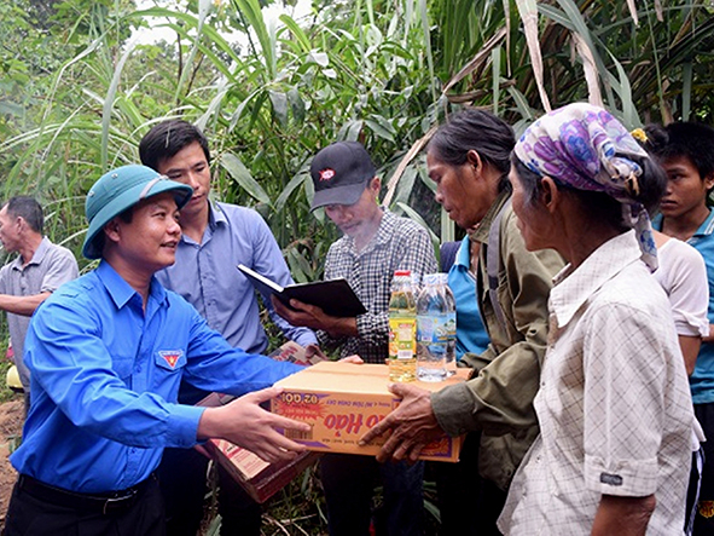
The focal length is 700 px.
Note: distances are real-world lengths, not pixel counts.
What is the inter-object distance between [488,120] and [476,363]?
0.76 m

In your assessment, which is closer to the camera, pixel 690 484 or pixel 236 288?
pixel 690 484

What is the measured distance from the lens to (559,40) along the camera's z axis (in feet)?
10.9

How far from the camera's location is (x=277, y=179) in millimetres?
3772

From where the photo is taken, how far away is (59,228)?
523 cm

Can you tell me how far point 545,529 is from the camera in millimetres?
1426

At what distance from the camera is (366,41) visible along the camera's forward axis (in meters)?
3.92

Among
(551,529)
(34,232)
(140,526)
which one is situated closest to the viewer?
(551,529)

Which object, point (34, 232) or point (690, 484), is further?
point (34, 232)

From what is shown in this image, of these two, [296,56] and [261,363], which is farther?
[296,56]

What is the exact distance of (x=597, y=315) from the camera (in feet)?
4.21

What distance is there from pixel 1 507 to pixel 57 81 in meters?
2.78

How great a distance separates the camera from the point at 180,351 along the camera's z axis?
2262 mm

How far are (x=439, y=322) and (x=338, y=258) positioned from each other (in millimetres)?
946

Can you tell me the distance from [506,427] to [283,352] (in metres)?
1.24

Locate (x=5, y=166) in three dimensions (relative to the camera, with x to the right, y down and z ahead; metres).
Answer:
(-2.89, -0.83, 5.76)

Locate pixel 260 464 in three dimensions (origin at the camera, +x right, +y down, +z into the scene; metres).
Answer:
(-0.31, 0.63, 2.26)

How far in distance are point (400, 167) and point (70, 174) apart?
94.3 inches

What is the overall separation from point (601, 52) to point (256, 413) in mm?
2370

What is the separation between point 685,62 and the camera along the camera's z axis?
125 inches

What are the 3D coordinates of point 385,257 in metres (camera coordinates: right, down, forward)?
(0.11, -0.04, 2.77)

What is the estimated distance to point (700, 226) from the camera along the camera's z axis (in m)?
2.58

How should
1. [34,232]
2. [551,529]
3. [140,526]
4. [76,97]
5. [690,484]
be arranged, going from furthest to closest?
[34,232] > [76,97] > [140,526] > [690,484] > [551,529]
